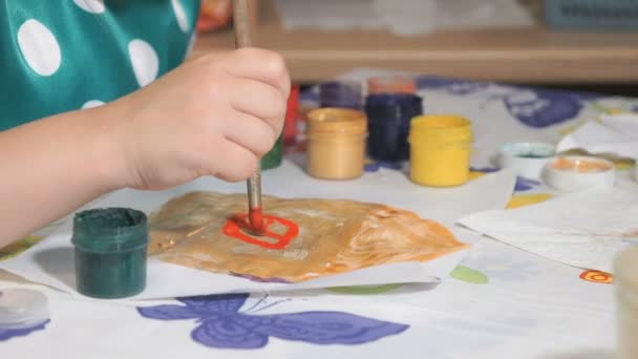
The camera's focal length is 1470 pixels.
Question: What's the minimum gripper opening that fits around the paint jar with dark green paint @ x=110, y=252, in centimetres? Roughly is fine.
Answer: 3 cm.

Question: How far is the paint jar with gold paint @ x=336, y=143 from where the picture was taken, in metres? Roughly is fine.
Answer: 0.85 m.

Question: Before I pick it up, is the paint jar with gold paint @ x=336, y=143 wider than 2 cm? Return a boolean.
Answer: True

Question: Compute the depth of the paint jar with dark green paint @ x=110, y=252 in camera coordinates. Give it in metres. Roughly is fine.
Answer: 0.67 m.

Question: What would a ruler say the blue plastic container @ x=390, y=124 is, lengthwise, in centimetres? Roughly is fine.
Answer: 4 cm.

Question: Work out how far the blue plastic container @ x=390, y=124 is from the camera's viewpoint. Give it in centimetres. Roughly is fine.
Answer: 89 cm.

